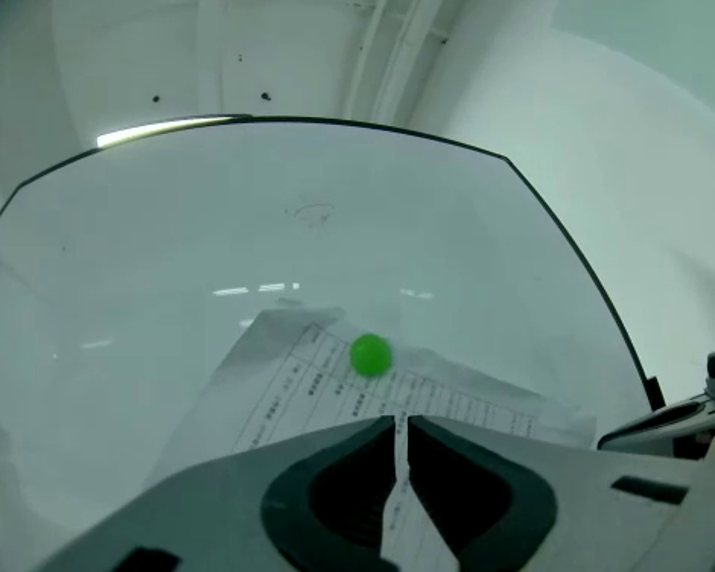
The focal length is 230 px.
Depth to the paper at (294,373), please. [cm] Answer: 15.3 cm.
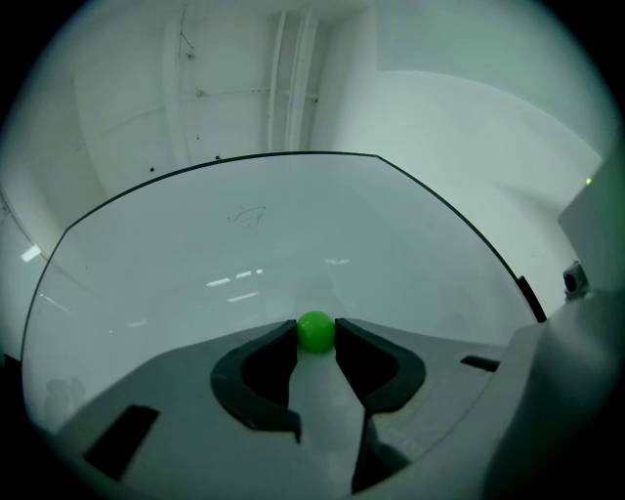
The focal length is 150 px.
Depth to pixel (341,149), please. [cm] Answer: 137.7 cm.
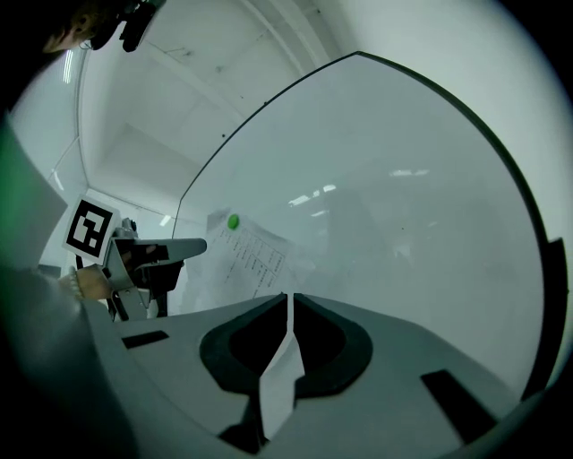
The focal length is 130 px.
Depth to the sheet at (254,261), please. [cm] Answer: 19.4 cm.
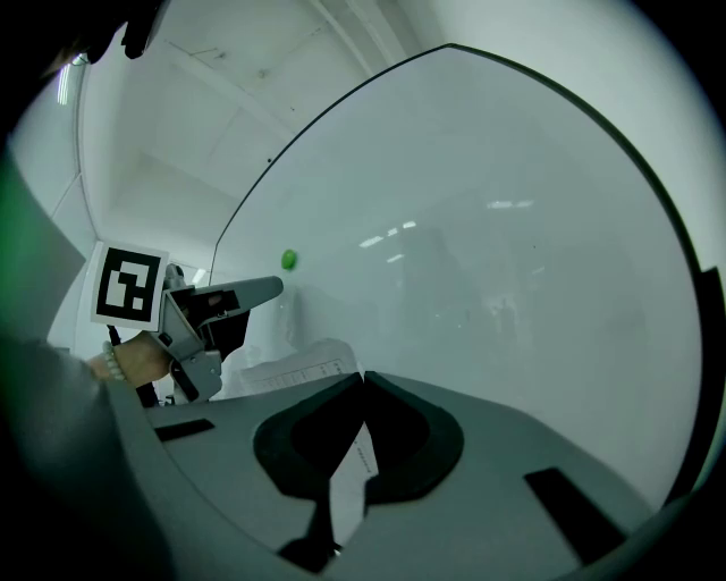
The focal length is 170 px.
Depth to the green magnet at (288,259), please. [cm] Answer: 22.4 cm.
